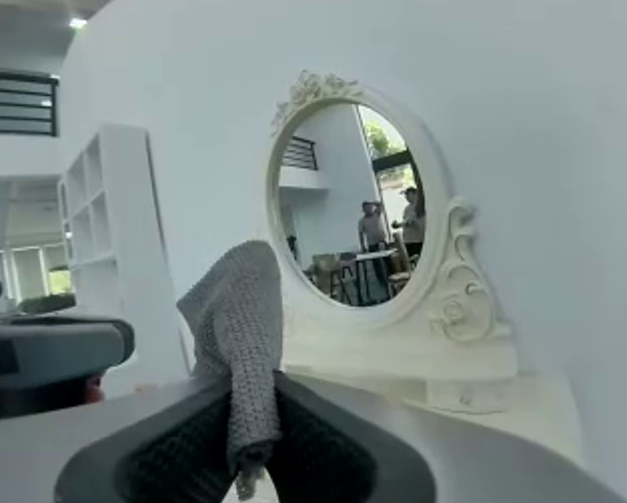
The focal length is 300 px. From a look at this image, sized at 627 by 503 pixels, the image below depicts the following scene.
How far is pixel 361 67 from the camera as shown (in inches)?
26.37

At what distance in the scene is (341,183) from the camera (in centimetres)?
78.6

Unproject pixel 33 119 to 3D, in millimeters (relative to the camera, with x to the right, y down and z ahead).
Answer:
(-2626, -1218, 1945)

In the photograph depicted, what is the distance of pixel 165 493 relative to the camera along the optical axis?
0.209 feet

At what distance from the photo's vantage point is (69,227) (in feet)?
4.620

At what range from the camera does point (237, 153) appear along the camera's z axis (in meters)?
0.928

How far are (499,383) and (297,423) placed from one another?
0.681 metres

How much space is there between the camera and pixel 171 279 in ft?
4.323

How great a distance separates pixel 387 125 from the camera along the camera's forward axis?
680mm

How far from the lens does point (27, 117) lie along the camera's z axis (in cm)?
189.8

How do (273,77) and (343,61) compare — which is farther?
(273,77)

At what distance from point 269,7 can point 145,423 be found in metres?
1.065

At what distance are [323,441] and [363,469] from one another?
0.051 feet

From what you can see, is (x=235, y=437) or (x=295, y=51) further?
(x=295, y=51)

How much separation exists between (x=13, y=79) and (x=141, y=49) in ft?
7.020

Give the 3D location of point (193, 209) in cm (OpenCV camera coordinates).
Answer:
(-46.5, -16.0, 110.5)

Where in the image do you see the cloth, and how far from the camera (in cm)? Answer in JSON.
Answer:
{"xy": [239, 341], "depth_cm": 10.8}
